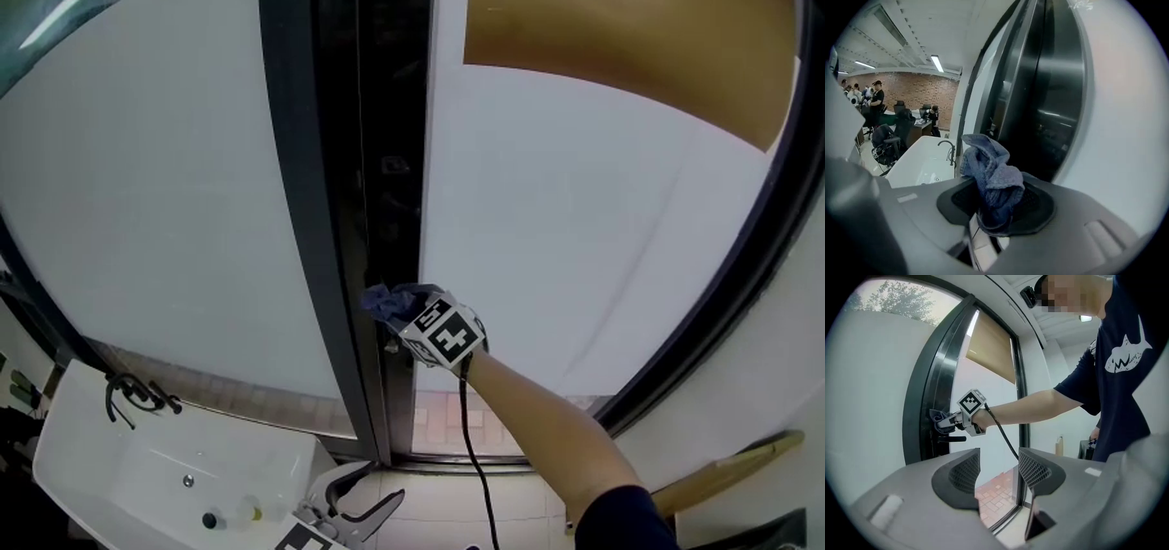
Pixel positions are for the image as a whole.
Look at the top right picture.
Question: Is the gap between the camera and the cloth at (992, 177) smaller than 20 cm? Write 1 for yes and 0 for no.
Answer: 1

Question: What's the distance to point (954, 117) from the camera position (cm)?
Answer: Estimated at 231.4 cm.

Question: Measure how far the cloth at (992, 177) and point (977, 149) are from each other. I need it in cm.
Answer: Straight line: 3.7 cm.

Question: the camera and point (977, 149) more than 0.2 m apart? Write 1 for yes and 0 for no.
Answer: 0

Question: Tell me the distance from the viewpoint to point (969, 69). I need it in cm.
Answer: 203.5 cm.

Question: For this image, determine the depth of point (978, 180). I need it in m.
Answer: It's about 0.085 m away.

